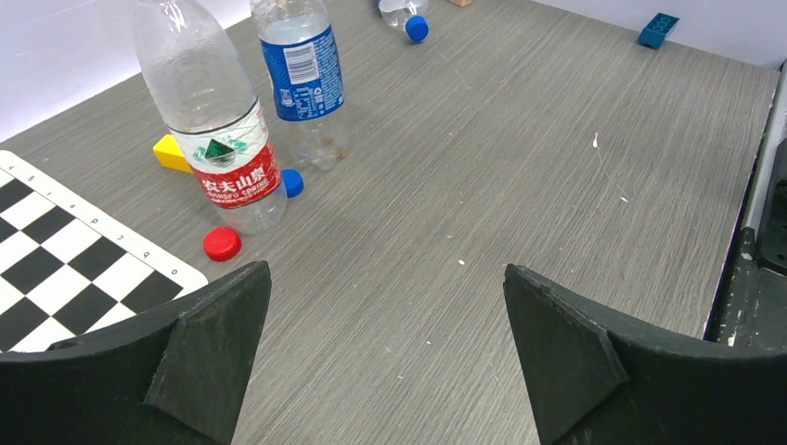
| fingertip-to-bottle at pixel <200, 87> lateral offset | Left 0.120 m. |
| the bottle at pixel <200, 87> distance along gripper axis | 0.149 m. |
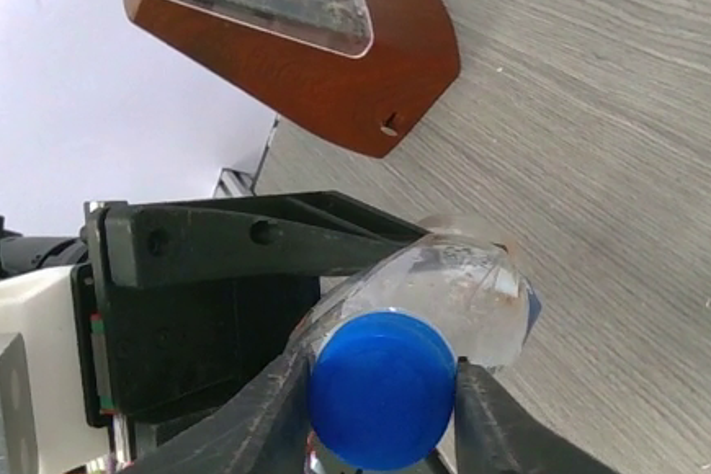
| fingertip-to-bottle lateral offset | Right 0.026 m. |
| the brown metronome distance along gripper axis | 0.315 m. |
